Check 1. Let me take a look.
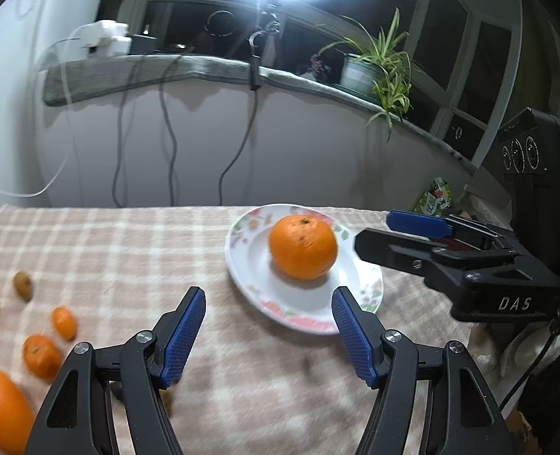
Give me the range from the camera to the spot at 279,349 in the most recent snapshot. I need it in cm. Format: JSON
{"value_cm": 18.4}
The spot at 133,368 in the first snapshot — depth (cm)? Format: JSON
{"value_cm": 5.3}
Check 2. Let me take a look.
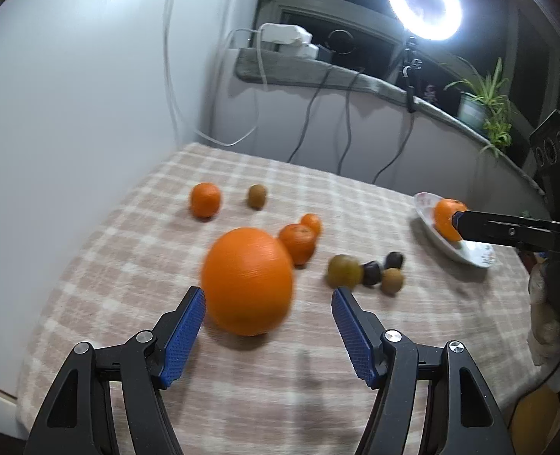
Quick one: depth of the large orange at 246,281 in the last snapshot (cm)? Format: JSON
{"value_cm": 12.4}
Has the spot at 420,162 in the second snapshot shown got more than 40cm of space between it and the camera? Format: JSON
{"value": true}
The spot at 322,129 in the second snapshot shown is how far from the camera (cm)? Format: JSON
{"value_cm": 51.5}
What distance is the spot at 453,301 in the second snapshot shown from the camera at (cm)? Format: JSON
{"value_cm": 21.2}
